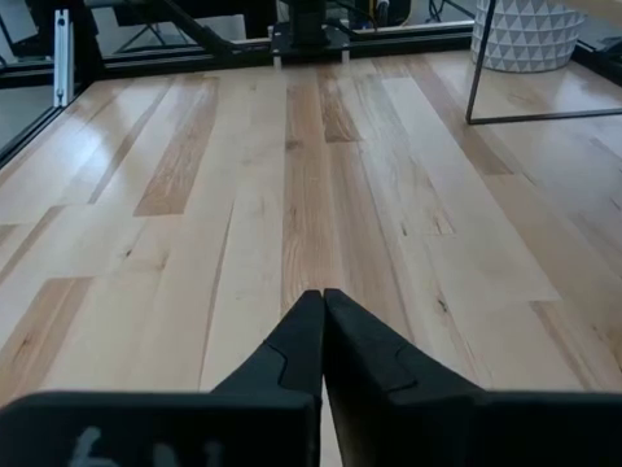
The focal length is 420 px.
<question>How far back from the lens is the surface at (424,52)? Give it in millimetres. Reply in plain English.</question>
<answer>About 684 mm from the camera.</answer>
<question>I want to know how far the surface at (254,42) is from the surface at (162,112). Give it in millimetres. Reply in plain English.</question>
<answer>About 239 mm.</answer>
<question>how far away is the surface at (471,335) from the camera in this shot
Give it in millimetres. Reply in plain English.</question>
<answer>The depth is 251 mm.</answer>
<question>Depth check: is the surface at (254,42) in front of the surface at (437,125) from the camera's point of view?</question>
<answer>No</answer>
